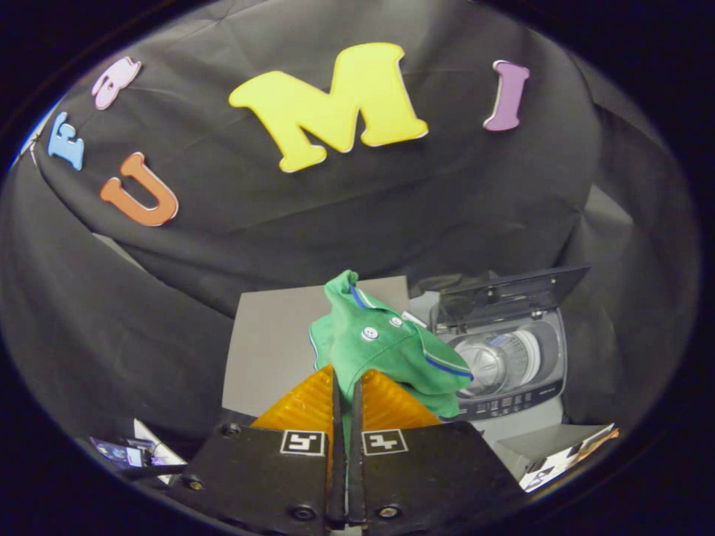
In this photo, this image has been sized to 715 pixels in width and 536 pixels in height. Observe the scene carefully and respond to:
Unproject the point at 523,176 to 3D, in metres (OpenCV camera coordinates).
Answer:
(0.562, -0.354, 0.603)

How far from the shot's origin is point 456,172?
598 millimetres

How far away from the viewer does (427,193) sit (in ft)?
2.19

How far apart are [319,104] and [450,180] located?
44.4cm

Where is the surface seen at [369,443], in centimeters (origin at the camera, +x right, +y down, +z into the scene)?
(0.5, 7.0, 6.1)

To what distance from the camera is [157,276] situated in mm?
781

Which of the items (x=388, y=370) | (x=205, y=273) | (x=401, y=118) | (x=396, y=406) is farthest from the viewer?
(x=205, y=273)

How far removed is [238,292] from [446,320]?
35.25 inches

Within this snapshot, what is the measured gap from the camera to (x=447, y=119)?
0.42 m

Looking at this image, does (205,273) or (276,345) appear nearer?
(276,345)

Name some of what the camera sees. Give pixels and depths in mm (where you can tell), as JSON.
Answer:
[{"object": "grey table", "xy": [272, 350], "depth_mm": 409}, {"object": "toy top-loading washing machine", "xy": [510, 365]}, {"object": "small green polo shirt", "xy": [380, 346], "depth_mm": 138}]

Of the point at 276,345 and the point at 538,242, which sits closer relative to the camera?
the point at 276,345

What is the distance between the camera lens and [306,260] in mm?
899

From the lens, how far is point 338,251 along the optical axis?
34.91 inches

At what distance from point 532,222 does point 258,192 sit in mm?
975

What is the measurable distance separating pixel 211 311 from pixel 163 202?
2.342 ft

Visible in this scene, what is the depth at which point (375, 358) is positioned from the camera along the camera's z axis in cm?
13.2

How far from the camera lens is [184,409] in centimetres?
69.9
